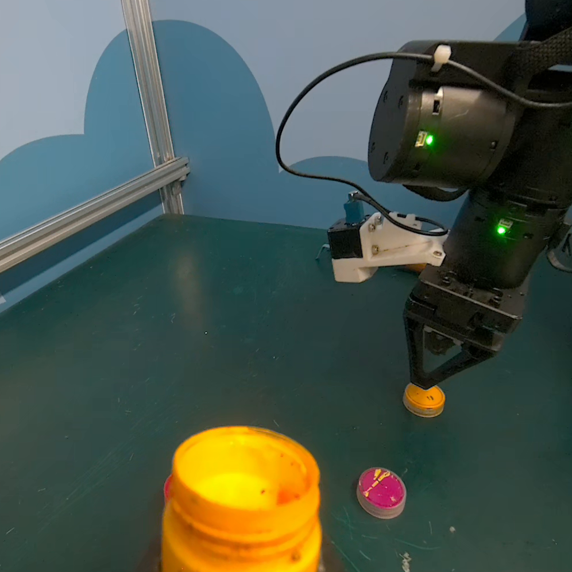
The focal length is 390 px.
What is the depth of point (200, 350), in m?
0.436
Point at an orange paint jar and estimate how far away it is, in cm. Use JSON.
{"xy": [241, 516], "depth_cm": 6.1}
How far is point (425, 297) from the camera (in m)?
0.281
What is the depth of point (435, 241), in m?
0.289
